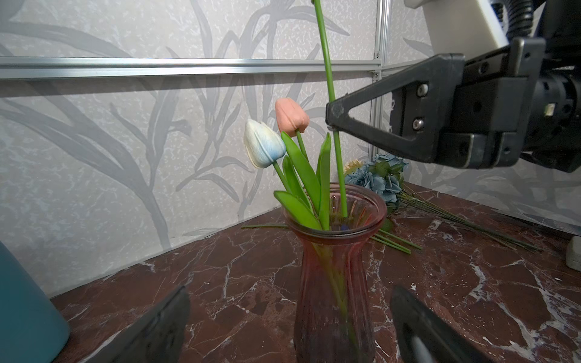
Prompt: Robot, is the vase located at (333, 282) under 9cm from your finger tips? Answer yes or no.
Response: no

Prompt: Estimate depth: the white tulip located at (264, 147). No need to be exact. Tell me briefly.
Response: Maybe 18cm.

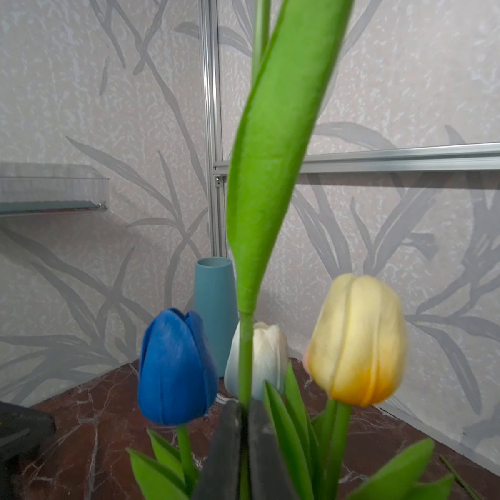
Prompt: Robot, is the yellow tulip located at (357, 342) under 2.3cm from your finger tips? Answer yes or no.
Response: no

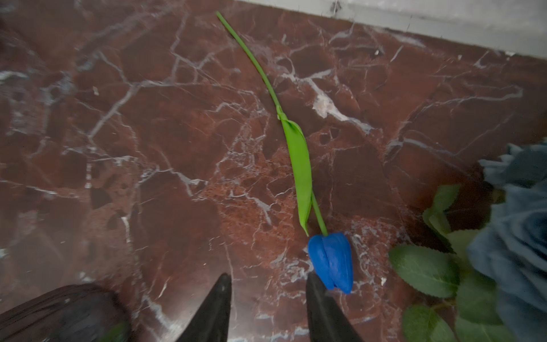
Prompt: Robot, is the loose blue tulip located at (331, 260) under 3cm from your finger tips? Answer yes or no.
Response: no

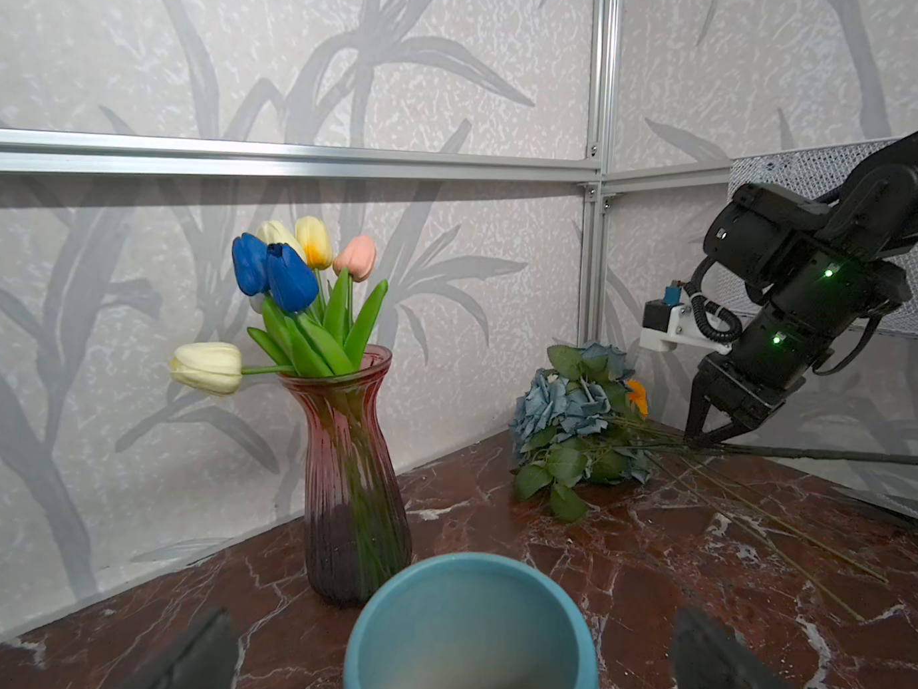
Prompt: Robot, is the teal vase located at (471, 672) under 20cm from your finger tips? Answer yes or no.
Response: yes

